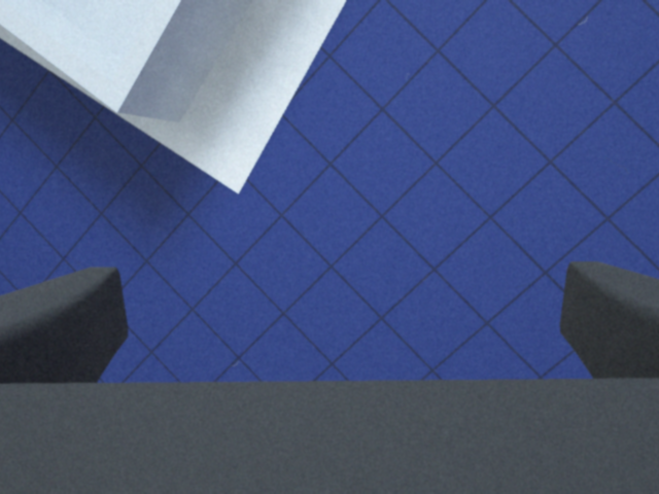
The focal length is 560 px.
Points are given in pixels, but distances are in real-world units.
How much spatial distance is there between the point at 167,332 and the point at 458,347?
0.417 feet

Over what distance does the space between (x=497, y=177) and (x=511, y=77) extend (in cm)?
3.7

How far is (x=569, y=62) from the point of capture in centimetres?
20.3

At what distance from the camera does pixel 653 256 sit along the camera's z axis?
0.206 meters

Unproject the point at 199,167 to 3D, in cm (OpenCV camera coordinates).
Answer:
(-5.5, -3.4, 23.8)

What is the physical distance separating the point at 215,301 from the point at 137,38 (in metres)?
0.110

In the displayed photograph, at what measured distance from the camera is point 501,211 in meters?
0.215

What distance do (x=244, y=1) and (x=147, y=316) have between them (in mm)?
140

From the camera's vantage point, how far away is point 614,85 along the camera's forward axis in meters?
0.201

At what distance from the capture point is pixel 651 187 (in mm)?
203

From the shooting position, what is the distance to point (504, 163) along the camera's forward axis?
0.212 m

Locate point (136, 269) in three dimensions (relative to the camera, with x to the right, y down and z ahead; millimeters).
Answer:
(-86, 10, 252)

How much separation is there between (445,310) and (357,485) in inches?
7.27

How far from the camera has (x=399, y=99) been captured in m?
0.217

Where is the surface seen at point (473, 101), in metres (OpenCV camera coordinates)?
(0.054, -0.055, 0.212)

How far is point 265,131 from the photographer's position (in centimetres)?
23.0

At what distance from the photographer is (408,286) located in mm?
227
